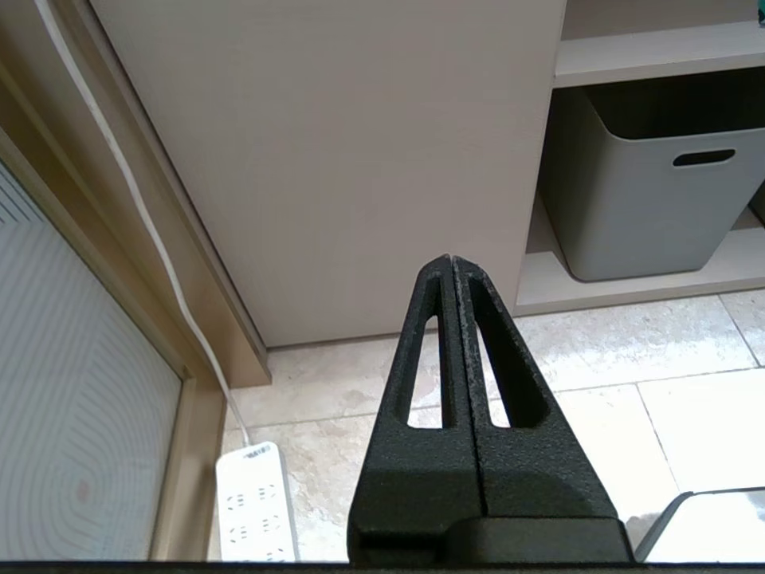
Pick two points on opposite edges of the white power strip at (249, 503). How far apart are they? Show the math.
True size ≈ 10.0 cm
Opposite edges: (217, 506), (289, 500)
Size in pixels = √((289 − 217)² + (506 − 500)²) = 72 px
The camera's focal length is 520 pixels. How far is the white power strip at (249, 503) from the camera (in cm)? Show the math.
Depth = focal length × true size ÷ size in pixels = 520 × 10.0 ÷ 72 = 72.2 cm
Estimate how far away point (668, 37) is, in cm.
56.9
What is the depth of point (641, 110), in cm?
90.9
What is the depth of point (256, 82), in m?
0.491
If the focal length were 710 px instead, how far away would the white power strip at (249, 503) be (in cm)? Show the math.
Depth = focal length × true size ÷ size in pixels = 710 × 10.0 ÷ 72 = 98.6 cm
